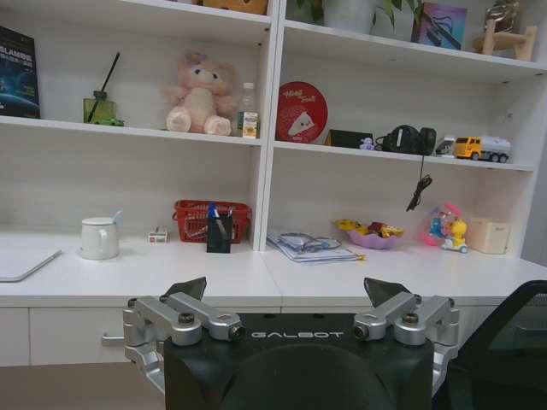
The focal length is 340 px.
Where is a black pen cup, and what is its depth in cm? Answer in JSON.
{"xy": [219, 232], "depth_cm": 98.7}
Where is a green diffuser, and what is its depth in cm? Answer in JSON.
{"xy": [101, 107], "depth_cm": 108.0}
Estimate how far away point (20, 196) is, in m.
1.117
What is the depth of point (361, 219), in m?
1.364
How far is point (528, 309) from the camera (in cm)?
84.5
